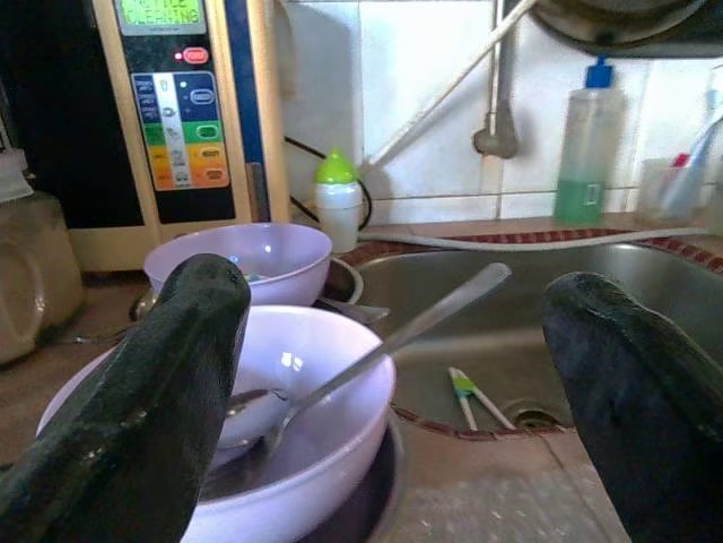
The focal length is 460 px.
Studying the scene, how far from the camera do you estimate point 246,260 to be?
40.6cm

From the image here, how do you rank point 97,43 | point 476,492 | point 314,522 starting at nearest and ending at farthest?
point 314,522 → point 476,492 → point 97,43

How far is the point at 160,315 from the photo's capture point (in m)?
0.074

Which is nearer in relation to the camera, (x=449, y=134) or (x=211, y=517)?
(x=211, y=517)

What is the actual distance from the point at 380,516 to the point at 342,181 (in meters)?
0.379

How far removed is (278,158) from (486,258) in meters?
0.286

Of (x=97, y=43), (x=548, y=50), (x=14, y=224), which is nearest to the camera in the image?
(x=14, y=224)

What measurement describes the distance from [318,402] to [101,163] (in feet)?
1.061

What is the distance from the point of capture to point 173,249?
1.242 feet

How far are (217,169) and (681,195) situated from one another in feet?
1.875

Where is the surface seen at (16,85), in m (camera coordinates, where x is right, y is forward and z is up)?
(-0.291, 0.378, 0.154)

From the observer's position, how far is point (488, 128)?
1.866ft

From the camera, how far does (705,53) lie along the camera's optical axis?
59.2 centimetres

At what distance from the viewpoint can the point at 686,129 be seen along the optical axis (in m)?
0.641

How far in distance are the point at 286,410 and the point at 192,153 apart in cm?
27.8

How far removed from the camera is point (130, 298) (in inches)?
17.02

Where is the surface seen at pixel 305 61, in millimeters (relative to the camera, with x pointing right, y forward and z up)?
(-72, 552, 254)

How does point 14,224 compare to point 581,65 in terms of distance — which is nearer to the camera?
point 14,224

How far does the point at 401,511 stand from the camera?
214mm

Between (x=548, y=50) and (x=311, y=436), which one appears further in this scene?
(x=548, y=50)

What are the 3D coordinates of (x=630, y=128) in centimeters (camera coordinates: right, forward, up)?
(37.2, 63.2, 19.9)

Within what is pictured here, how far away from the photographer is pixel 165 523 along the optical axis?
6.4cm

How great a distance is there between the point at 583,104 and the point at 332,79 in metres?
0.316
